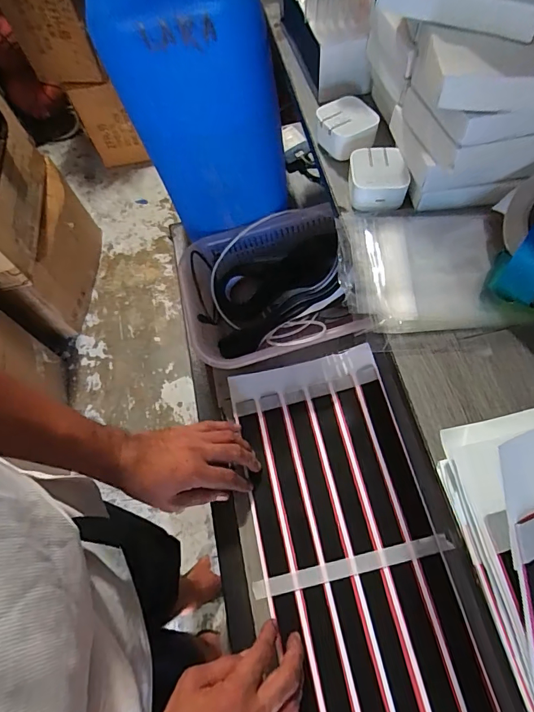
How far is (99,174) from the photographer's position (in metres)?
2.070

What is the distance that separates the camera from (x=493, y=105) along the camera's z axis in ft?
0.823

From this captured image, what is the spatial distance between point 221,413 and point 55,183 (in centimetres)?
138.4

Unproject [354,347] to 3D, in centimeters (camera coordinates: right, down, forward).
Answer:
(12.6, -1.3, 59.3)

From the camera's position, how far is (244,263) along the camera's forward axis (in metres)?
0.649

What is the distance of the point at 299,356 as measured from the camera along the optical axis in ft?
2.017

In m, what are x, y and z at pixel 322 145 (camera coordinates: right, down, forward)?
(0.050, -0.189, 0.365)

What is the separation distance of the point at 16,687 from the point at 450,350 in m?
0.330

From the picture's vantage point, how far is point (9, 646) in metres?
0.261

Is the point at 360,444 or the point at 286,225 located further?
the point at 286,225

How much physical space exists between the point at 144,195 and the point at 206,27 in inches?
64.70

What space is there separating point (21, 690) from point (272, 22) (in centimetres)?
62.2

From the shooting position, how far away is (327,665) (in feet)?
1.912

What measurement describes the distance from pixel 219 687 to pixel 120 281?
5.151 ft

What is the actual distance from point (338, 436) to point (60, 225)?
56.57 inches

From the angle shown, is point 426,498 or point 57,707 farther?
point 426,498

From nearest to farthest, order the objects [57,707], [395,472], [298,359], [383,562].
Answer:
1. [57,707]
2. [383,562]
3. [395,472]
4. [298,359]

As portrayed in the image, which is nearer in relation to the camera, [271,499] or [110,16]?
[110,16]

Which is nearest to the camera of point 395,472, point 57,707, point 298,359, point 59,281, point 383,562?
point 57,707

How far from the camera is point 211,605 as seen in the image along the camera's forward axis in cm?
120.3

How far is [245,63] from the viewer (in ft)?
1.402

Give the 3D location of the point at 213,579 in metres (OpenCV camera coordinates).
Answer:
(-0.138, 0.585, 1.144)

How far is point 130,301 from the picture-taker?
66.46 inches
